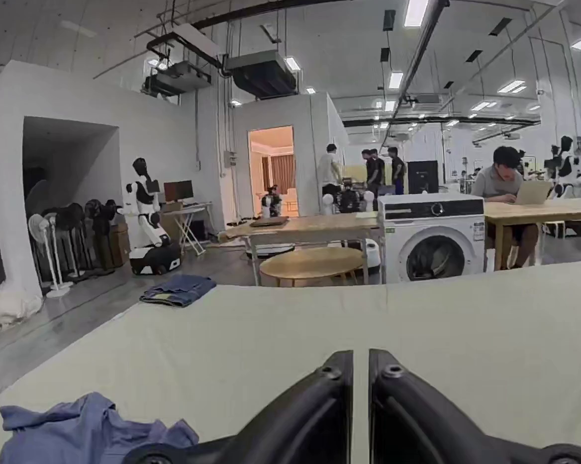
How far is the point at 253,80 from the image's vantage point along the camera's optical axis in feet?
16.878

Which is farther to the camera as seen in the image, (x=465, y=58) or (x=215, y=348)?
(x=465, y=58)

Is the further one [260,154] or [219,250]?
[260,154]

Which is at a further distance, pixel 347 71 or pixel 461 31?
pixel 347 71

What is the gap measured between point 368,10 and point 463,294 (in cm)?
717.8

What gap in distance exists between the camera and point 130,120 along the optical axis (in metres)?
4.524

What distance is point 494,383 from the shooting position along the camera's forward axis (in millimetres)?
399

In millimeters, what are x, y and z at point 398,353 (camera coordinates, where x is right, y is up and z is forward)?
(242, -290, 590)

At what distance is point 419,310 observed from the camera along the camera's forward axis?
78.4 centimetres

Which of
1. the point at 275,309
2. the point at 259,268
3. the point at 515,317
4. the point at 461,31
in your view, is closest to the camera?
the point at 515,317

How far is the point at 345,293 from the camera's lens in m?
1.031

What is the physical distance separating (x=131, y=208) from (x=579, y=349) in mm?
4230

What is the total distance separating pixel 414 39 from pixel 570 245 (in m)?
6.983

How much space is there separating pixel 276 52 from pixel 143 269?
4.332 meters

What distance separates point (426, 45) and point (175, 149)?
5558 mm

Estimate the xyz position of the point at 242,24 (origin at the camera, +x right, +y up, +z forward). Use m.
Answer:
(-1.476, 5.101, 5.852)

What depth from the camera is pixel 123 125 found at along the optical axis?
14.373 ft

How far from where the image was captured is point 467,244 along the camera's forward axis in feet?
4.458

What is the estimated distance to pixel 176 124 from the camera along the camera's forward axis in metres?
5.705

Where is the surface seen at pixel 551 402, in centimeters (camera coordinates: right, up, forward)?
(44.0, -31.9, 29.0)

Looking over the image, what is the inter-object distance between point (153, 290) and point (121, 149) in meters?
4.388

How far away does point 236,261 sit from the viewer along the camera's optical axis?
4.077 metres

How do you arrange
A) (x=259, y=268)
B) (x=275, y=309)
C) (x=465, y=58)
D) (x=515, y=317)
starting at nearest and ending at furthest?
(x=515, y=317), (x=275, y=309), (x=259, y=268), (x=465, y=58)
